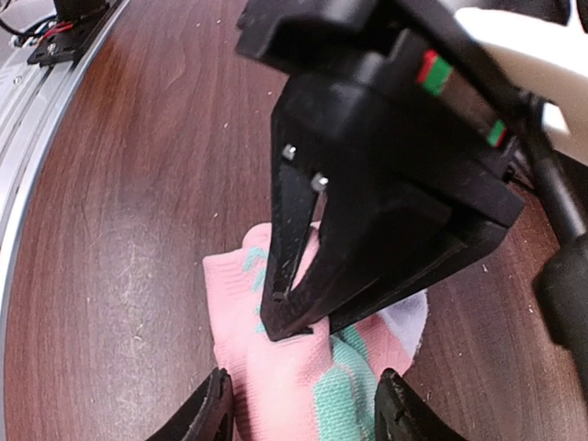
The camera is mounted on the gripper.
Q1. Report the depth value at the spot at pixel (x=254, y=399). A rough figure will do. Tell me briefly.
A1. 0.09 m from the camera.

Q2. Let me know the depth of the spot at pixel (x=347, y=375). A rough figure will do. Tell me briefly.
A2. The depth is 0.09 m.

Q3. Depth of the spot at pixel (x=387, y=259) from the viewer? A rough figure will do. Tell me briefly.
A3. Roughly 0.07 m.

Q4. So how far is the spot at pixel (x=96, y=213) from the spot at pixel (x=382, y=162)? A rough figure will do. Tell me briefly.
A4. Around 0.17 m, point to point.

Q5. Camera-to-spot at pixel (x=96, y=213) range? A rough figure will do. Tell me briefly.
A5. I'd estimate 0.15 m.

